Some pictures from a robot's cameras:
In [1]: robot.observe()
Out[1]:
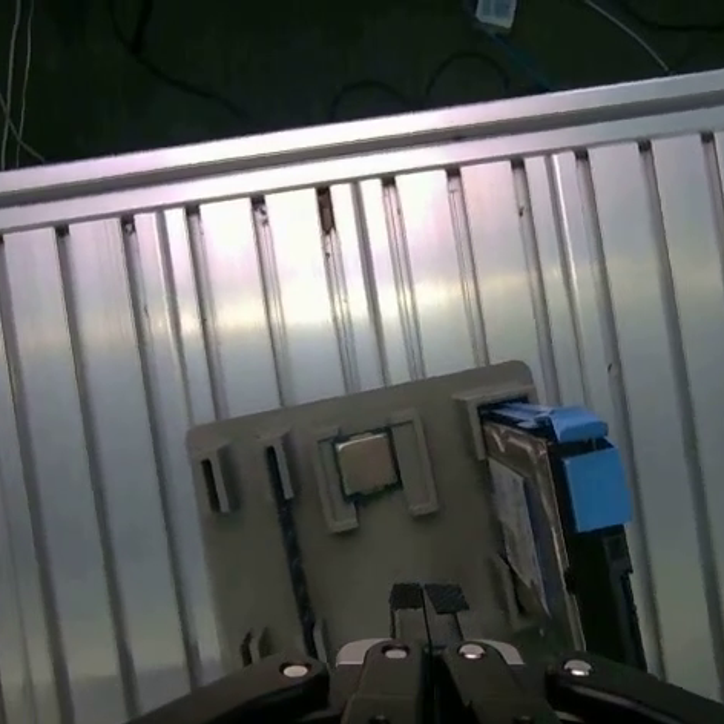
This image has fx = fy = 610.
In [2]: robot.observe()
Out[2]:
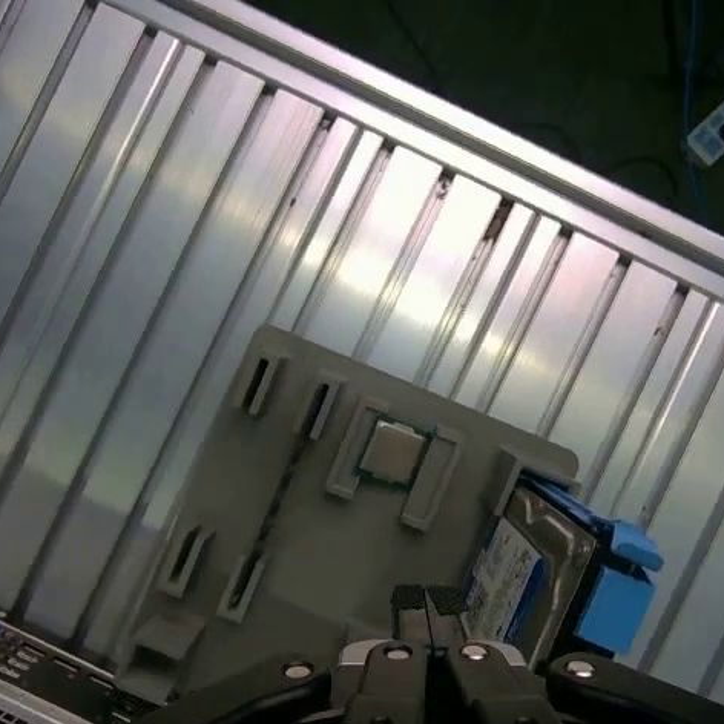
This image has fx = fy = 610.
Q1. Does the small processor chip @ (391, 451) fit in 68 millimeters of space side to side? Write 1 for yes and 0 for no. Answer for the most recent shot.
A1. 1

